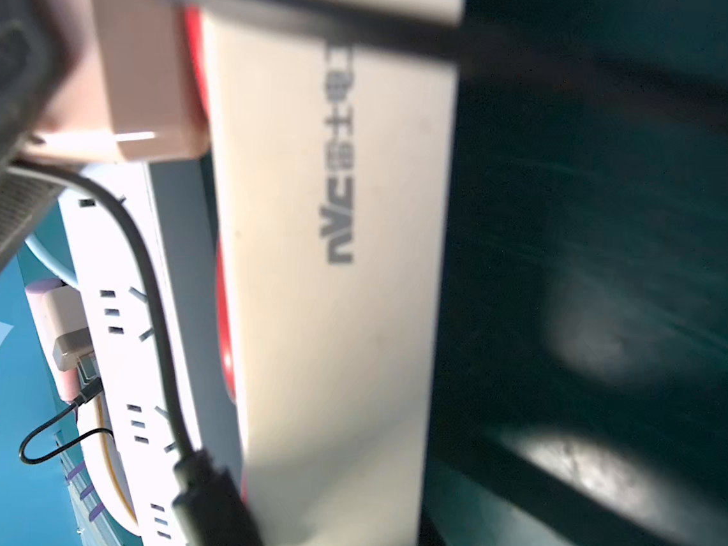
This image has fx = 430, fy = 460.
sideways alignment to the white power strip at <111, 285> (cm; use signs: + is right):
-7.4
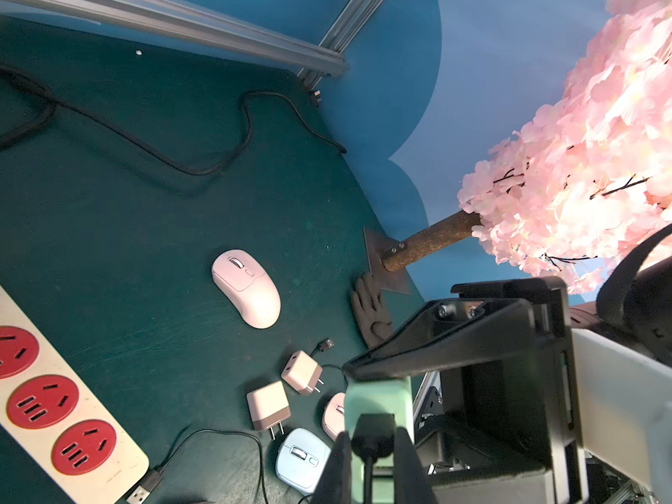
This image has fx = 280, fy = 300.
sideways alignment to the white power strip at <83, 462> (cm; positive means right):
-22.2
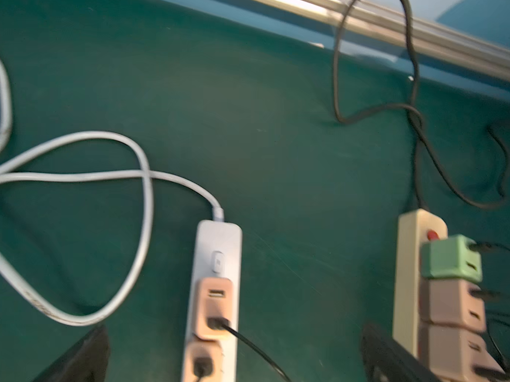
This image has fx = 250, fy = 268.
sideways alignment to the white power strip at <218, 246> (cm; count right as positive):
-1.5
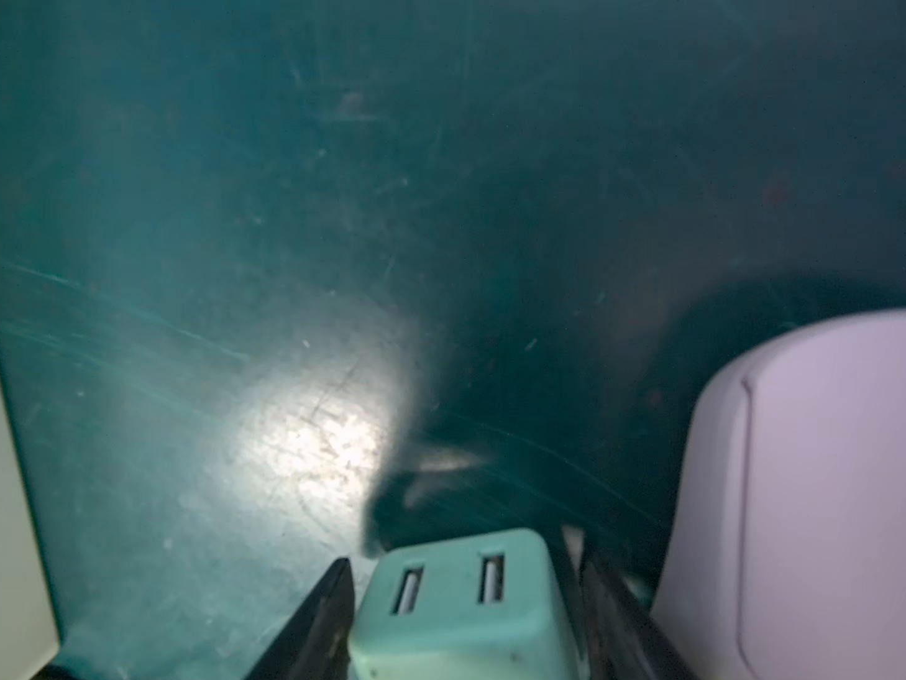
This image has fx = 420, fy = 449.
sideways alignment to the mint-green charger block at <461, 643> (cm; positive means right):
-0.5
